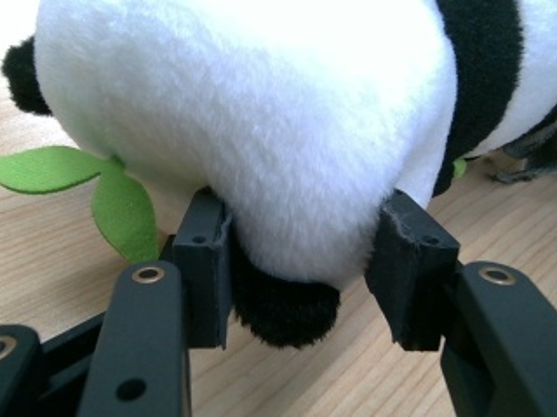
| the panda located at (256, 112) camera depth (cm) | 8.3 |
| depth at the green felt leaf located at (126, 214) (cm) | 11.1 |
| depth of the point at (514, 261) (cm) | 19.5 |
| the point at (272, 247) camera distance (cm) | 9.0 |
| d(the panda located at (256, 112), the green felt leaf located at (126, 214)) (cm) | 5.5 |
